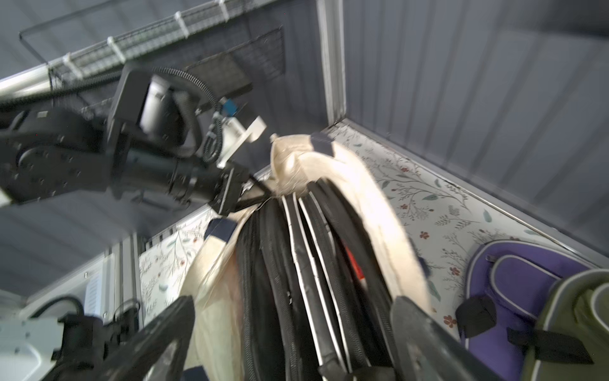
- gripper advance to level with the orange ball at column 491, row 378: not found
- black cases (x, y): column 297, row 280
